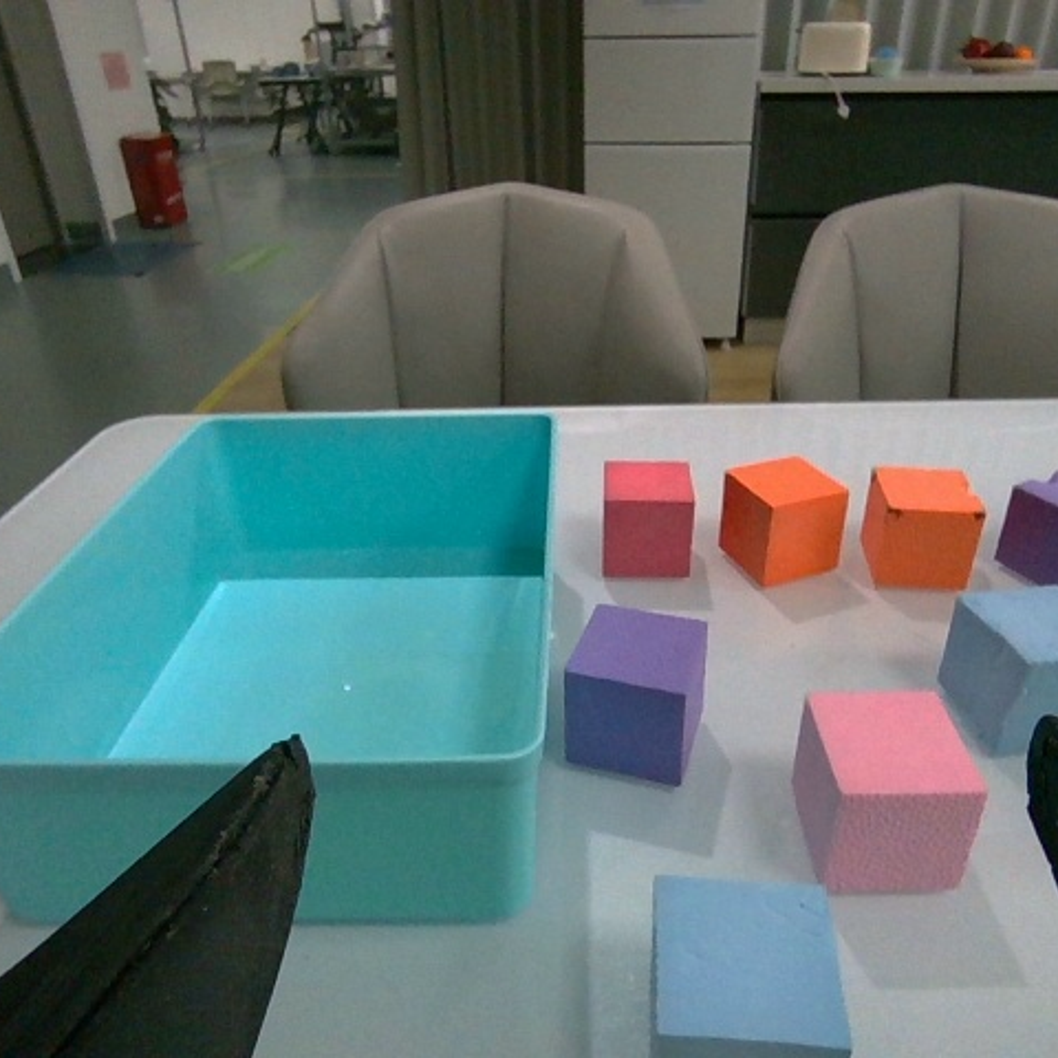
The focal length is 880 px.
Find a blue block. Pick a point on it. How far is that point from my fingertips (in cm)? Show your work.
Where the fingertips would meet: pixel (642, 727), depth ≈ 10.2 cm
Blue block: pixel (746, 948), depth ≈ 28.8 cm
Ahead = object depth - fingertip depth = 28.8 - 10.2 = 18.6 cm
Right of the fingertips ≈ 5.1 cm
Down from the fingertips ≈ 11.3 cm
Distance = √(ahead² + right² + down²) = √(18.6² + 5.1² + 11.3²) = 22.4 cm
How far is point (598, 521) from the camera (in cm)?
67.2
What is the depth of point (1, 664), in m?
0.371
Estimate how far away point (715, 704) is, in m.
0.487
